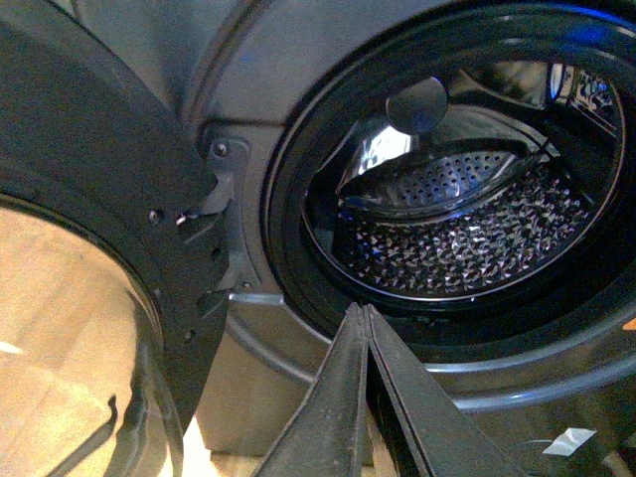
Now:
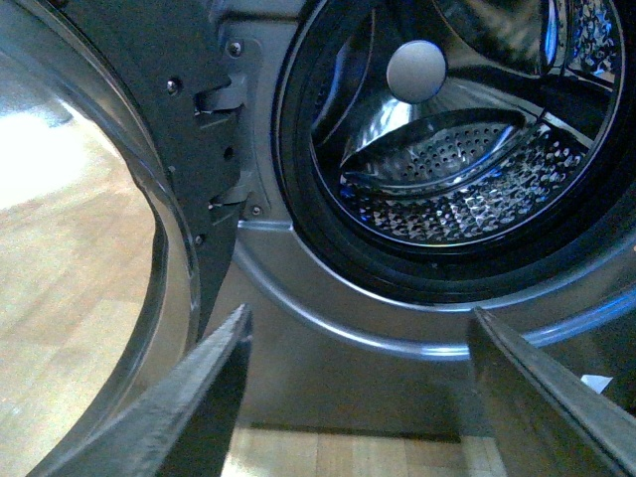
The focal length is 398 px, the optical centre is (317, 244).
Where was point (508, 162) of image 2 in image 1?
[508, 191]
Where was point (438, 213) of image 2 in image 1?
[435, 240]
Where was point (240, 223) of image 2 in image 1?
[232, 296]
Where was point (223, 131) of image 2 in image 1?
[209, 236]
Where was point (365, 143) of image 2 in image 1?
[363, 170]
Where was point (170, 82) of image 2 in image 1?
[152, 213]
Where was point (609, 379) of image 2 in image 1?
[593, 432]
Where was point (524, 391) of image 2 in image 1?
on the gripper
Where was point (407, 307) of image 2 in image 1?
hidden
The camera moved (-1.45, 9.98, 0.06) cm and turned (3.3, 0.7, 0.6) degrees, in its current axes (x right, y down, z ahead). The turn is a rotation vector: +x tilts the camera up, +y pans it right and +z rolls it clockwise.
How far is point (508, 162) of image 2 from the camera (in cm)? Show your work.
Match in image 1: (508, 191)
Lens distortion: small
Corrected for the turn = (508, 191) rotated by (-3.3, -0.7, -0.6) degrees = (500, 212)
Disparity in y = 212 - 162 = 50 px
Pixels from centre = 212 - 244 = -32 px
Depth = (focal length × move down - pixels from centre × move ahead) / disparity = (398 × 9.98 - (-32) × 0.06) / 50 = (3972.04 - (-1.92)) / 50 = 3973.96 / 50 = 79.5 cm
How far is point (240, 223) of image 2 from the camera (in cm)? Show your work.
Match in image 1: (232, 296)
Lens distortion: small
Corrected for the turn = (232, 296) rotated by (-3.3, -0.7, -0.6) degrees = (227, 321)
Disparity in y = 321 - 223 = 98 px
Pixels from centre = 321 - 244 = 77 px
Depth = (focal length × move down - pixels from centre × move ahead) / disparity = (398 × 9.98 - 77 × 0.06) / 98 = (3972.04 - 4.62) / 98 = 3967.42 / 98 = 40.5 cm
